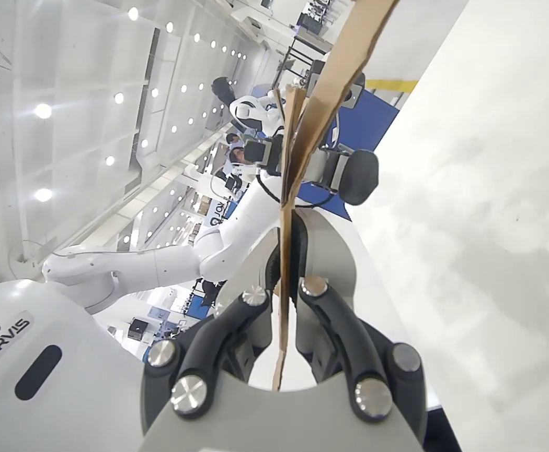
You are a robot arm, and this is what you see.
Prompt: How far from the camera would you say the spot at pixel (298,4) is, in cm?
Response: Roughly 548.1 centimeters

Prompt: What depth does the camera see the spot at pixel (103,261) at, in cm?
Response: Roughly 48.0 centimeters

Prompt: Is the spot at pixel (354,216) set back farther from the camera than the spot at pixel (163,347)? True or false?
Response: True

Prompt: What's the 3D distance the spot at pixel (100,6) to the spot at pixel (262,51), in cm?
Response: Roughly 424.5 centimeters

Prompt: Find the depth of the spot at pixel (262,51). (Unit: cm)
Response: Roughly 660.7 centimeters

Prompt: Has the spot at pixel (499,176) got more than 66 centimeters of space between it and the camera? True or false?
Response: False

Prompt: If I'm looking through this camera, how far away is the spot at pixel (100,6), in cm?
Response: Roughly 331.6 centimeters

